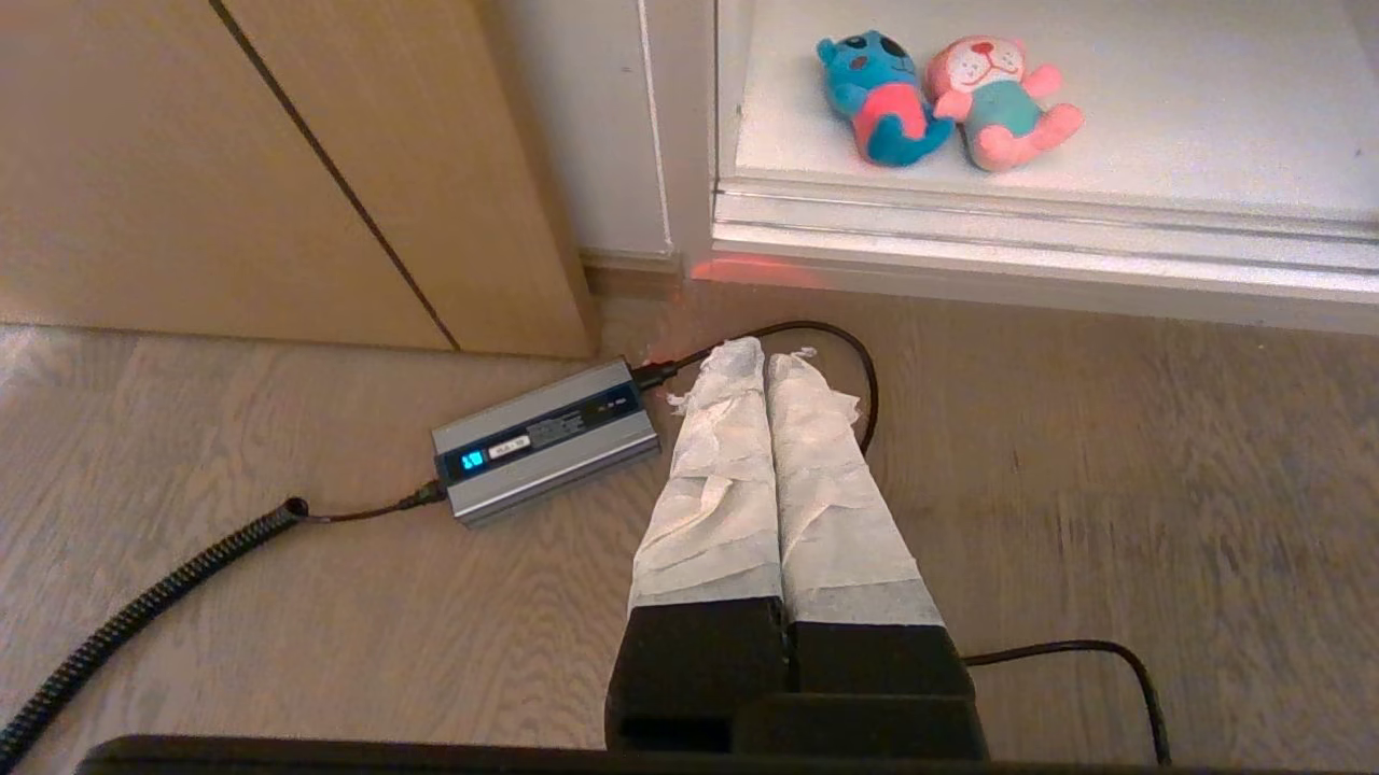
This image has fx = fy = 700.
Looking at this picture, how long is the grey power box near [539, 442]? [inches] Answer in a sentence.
The longest measurement of the grey power box near [539, 442] is around 8.5 in.

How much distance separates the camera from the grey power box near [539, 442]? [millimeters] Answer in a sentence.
From where the picture was taken, the grey power box near [539, 442] is about 726 mm away.

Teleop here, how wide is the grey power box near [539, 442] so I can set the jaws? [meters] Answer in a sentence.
The grey power box near [539, 442] measures 0.107 m across.

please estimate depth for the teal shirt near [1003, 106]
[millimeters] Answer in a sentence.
The range from the camera to the teal shirt near [1003, 106] is 768 mm.

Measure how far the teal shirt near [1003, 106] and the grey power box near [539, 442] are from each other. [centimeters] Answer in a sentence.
distance from the teal shirt near [1003, 106] to the grey power box near [539, 442] is roughly 62.2 cm

